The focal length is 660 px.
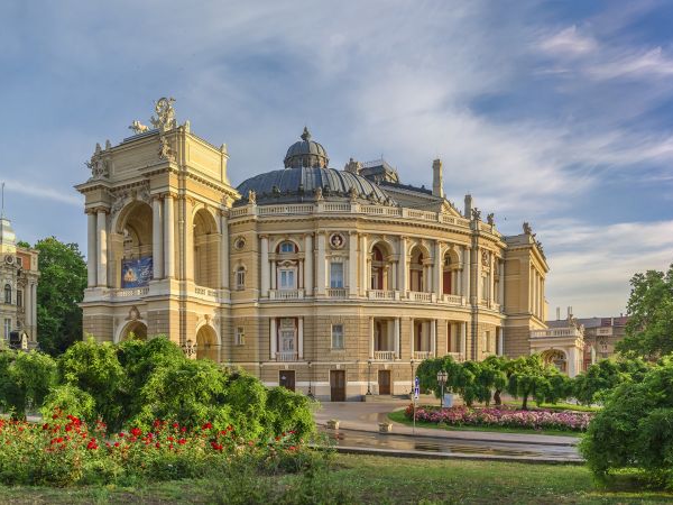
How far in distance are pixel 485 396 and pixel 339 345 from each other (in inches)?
650

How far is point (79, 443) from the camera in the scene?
46.7 feet

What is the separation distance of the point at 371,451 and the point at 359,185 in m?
41.8

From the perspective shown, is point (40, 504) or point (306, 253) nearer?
point (40, 504)

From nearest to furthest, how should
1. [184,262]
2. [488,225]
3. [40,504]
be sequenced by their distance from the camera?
1. [40,504]
2. [184,262]
3. [488,225]

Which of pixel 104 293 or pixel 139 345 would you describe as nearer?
pixel 139 345

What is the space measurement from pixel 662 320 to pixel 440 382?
761 inches

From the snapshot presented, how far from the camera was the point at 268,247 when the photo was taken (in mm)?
51637

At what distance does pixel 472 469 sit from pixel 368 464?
2925mm

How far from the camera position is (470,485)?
1435 cm

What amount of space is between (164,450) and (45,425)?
3236 millimetres

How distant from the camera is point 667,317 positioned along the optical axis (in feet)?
152

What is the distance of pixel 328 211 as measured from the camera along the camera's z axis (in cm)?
5119

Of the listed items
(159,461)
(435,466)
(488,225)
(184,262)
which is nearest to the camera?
(159,461)

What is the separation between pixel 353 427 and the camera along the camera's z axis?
1282 inches

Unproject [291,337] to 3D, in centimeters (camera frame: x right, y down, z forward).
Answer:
(-356, 661, 5132)

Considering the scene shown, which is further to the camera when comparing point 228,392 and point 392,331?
point 392,331

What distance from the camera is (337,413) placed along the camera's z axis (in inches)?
1551

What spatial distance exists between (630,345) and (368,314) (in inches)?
758

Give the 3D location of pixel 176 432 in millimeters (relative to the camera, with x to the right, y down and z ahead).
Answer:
(-4054, 4566, 16517)

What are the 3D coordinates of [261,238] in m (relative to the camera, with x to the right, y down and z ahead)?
(-5.89, -1.11, 51.67)

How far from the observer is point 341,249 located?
51.5m

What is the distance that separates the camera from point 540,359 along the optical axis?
139 ft
